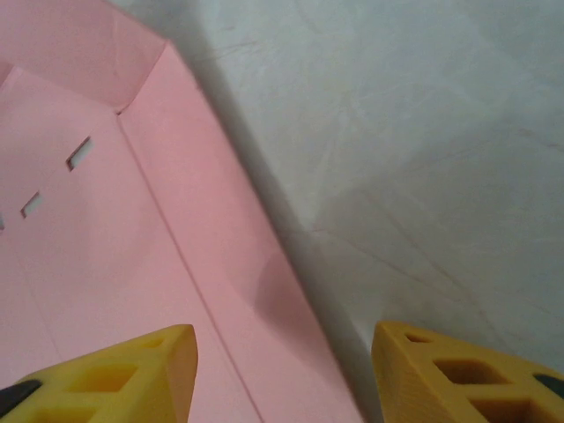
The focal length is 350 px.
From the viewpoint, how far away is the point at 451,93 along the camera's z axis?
8.0 centimetres

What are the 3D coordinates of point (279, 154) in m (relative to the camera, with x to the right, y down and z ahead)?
(0.001, -0.017, 0.102)

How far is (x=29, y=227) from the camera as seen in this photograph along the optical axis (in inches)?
6.54

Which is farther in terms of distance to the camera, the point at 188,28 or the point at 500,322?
the point at 188,28

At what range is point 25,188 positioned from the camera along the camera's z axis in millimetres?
163

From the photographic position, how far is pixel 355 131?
9.1 centimetres

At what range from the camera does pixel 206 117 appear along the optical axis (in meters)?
0.111

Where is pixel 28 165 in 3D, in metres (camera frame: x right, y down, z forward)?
(-0.116, -0.022, 0.159)

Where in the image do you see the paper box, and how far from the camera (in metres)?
(133, 265), 0.136 metres

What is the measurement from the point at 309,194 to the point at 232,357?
6.4cm

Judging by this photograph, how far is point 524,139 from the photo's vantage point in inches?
2.95

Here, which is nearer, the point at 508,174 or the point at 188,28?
the point at 508,174

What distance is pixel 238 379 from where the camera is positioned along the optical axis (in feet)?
0.394

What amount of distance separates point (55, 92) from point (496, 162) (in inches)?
6.36

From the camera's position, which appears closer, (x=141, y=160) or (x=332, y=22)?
(x=332, y=22)

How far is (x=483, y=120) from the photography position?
3.07 inches

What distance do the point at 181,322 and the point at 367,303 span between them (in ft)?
0.230

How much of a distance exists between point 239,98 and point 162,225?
0.177 ft
